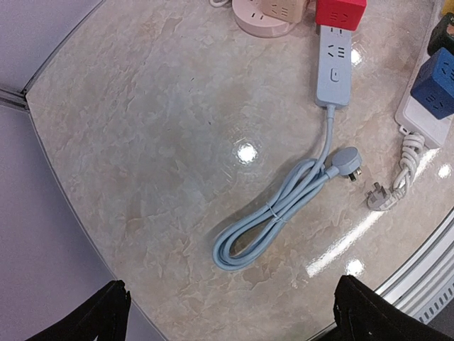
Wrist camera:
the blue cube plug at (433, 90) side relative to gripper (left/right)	right
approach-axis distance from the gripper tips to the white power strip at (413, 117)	0.195 metres
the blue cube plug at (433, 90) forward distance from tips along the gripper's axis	0.170 metres
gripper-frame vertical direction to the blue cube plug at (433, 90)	up
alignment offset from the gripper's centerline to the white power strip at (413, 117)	right by 0.238 metres and up by 0.036 metres
